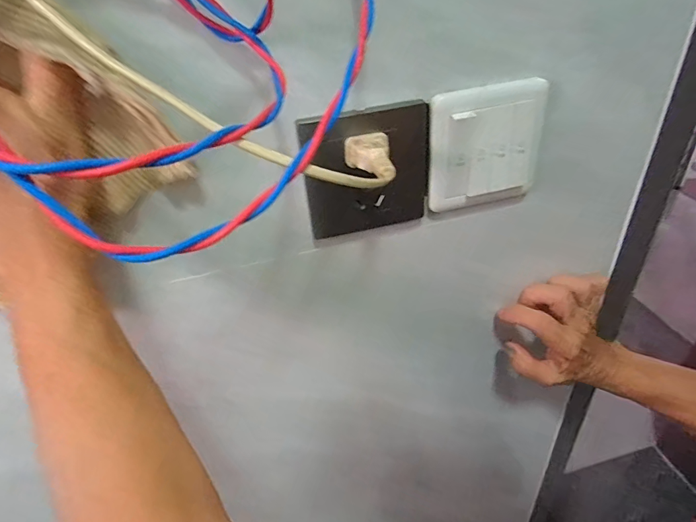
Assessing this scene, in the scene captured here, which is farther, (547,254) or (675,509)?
(675,509)

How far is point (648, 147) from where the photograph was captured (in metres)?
0.36

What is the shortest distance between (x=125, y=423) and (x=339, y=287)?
194 millimetres

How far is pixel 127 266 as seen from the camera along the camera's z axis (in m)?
0.29

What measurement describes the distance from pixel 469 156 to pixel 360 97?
0.09 m

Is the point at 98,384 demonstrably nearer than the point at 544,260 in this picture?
Yes

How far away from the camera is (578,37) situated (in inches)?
11.52

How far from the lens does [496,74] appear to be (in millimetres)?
289

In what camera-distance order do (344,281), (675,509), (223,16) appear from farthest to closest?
(675,509)
(344,281)
(223,16)

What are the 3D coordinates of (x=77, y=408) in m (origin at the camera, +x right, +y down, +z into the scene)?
(-0.120, 0.065, 0.193)

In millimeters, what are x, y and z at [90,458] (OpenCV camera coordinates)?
(-111, 85, 188)

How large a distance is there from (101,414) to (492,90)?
0.29 metres

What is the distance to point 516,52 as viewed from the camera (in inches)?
11.19

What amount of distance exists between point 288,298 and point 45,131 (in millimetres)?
195

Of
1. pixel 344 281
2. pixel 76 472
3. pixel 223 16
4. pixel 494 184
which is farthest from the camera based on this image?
pixel 344 281

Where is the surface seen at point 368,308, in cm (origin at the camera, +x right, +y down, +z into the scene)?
(1.8, 4.2, 38.5)

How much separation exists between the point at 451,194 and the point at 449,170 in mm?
21

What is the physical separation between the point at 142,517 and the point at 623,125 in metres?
0.41

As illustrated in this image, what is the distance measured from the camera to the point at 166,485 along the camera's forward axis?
196 millimetres

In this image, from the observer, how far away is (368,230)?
1.069 ft

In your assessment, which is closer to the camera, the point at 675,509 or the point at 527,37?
the point at 527,37

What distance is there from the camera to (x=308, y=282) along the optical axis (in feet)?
1.14

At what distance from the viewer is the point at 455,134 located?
292mm
